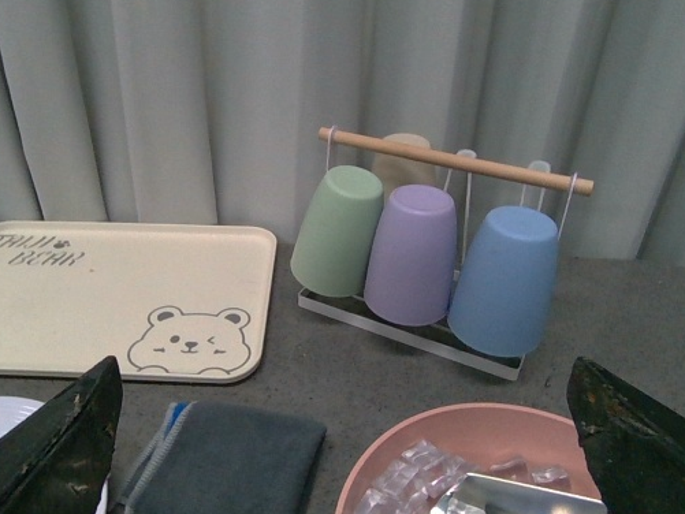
Prompt: Tell me the gap between the fingertips and the grey cloth located at 218,480.
Response: 32cm.

